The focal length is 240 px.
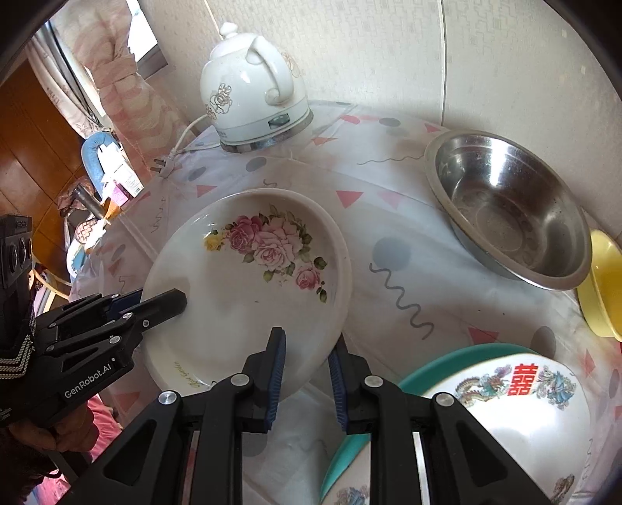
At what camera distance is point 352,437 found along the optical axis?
0.113 metres

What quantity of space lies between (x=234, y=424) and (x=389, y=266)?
153mm

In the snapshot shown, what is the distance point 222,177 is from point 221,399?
0.286 m

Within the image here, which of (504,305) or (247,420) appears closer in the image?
(247,420)

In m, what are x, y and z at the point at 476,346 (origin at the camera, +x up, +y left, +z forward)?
(-0.049, -0.111, 0.121)

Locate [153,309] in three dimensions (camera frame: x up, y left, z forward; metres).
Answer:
(-0.025, 0.101, 0.135)

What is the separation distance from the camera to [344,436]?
0.125 m

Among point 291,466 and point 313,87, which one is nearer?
point 291,466

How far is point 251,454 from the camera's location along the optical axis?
12.7 cm

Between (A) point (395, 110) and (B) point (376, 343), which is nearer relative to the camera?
(B) point (376, 343)

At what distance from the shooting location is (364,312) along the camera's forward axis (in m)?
0.163

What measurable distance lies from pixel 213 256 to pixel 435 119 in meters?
0.348

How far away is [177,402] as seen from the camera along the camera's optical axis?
0.062m

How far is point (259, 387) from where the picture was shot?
7.4cm

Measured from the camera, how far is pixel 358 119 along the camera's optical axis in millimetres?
288

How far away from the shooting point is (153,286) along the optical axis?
157 mm

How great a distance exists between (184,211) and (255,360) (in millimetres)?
248

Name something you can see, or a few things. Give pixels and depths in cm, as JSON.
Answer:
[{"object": "teal plate", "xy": [458, 355], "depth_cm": 12.2}]
